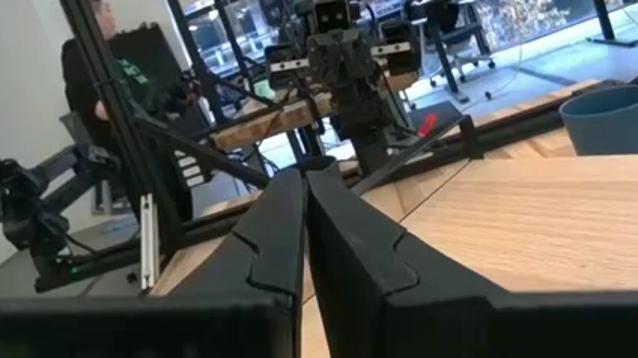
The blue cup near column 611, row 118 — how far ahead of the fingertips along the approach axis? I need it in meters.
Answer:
About 0.313 meters
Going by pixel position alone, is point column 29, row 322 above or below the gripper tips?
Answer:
Below
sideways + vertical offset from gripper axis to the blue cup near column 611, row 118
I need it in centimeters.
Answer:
Right 30.0 centimeters / down 10.7 centimeters
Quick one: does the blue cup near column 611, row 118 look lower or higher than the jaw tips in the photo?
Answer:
Higher
